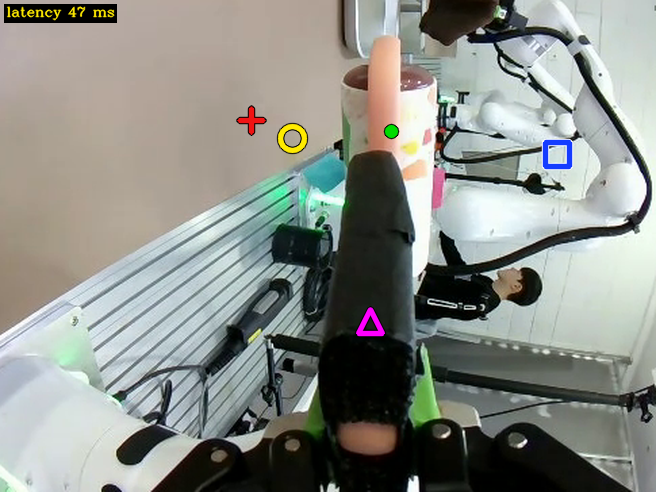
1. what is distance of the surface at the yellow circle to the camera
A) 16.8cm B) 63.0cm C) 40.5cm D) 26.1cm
B)
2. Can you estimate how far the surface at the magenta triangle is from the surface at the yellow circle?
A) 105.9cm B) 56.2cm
B)
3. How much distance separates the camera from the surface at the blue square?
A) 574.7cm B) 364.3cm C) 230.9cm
B)
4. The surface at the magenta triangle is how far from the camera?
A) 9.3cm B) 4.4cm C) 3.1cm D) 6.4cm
A)
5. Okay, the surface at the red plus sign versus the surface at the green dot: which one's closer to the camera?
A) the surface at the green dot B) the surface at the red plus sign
A)
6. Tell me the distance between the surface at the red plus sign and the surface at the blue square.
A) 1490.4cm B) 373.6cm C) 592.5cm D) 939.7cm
B)
